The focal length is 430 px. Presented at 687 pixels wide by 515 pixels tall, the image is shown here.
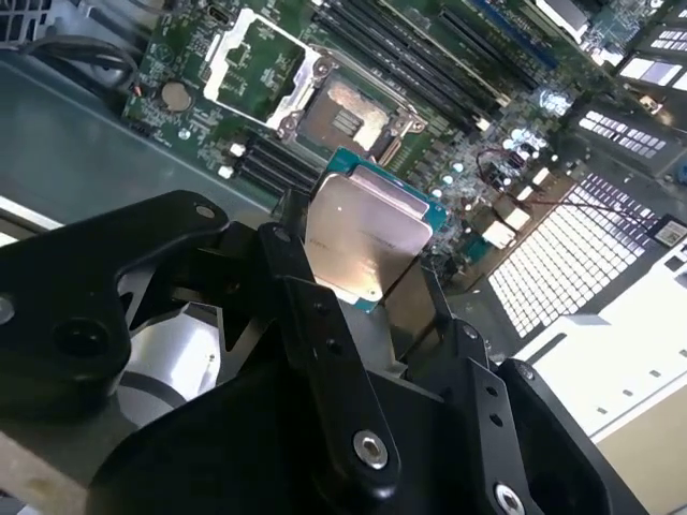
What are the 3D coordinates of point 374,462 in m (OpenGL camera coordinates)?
(0.005, -0.030, -0.061)

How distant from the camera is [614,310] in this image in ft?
0.756

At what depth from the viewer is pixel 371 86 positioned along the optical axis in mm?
308

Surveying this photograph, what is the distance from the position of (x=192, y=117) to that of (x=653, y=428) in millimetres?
2439

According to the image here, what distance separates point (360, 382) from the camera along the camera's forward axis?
0.241ft

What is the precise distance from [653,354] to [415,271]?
0.500 metres

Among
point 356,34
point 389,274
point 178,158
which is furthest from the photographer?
point 178,158

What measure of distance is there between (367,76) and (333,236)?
203 millimetres

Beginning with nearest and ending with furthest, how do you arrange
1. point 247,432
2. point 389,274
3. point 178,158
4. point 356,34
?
point 247,432 < point 389,274 < point 356,34 < point 178,158

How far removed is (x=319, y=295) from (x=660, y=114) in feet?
0.894

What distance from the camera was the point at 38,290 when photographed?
0.065m

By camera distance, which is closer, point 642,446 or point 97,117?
point 97,117

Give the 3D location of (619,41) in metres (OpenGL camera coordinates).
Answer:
(0.196, 0.152, -0.297)

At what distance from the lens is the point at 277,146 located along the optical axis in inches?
12.95

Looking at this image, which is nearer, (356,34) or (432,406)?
(432,406)

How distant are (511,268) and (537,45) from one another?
162mm

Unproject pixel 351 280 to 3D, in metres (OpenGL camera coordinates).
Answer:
(0.003, -0.009, -0.153)

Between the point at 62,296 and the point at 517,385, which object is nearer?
the point at 62,296

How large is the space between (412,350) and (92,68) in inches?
12.77

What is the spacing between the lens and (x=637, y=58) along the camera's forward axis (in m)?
0.293

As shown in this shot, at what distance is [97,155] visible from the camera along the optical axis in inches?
10.86

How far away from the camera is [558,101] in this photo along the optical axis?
0.318 metres

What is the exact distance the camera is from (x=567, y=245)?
0.293 m
